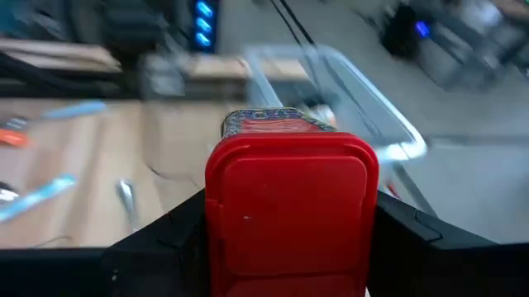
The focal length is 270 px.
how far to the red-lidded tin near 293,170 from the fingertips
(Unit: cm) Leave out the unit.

4.2

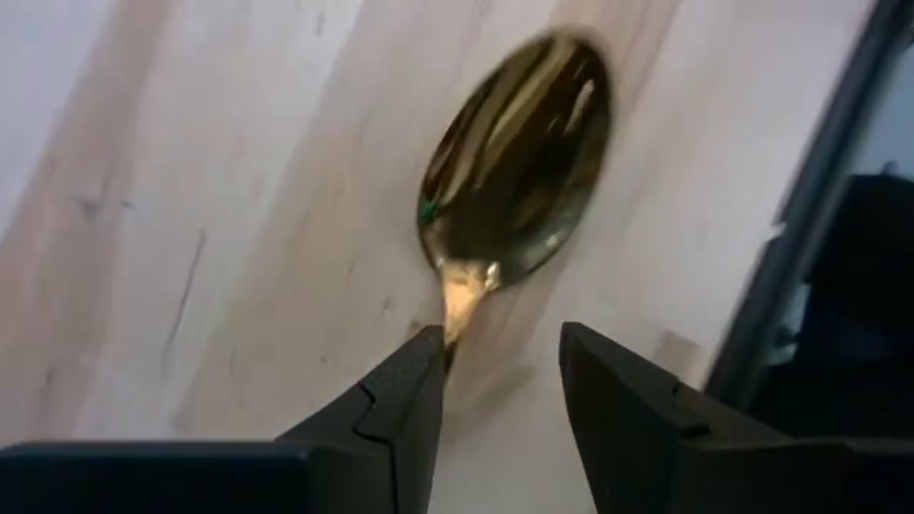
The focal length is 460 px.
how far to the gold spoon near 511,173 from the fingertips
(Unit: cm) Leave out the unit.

4.1

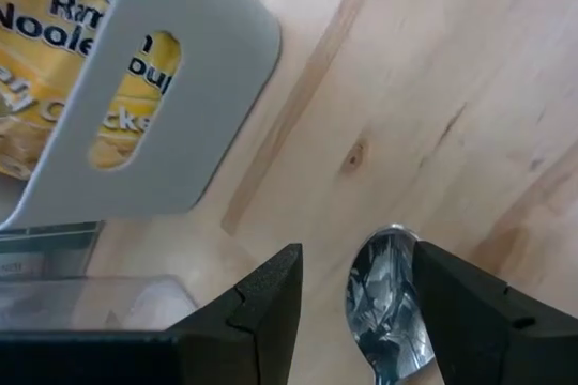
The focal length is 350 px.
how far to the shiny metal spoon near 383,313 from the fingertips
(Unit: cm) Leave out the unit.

3.7

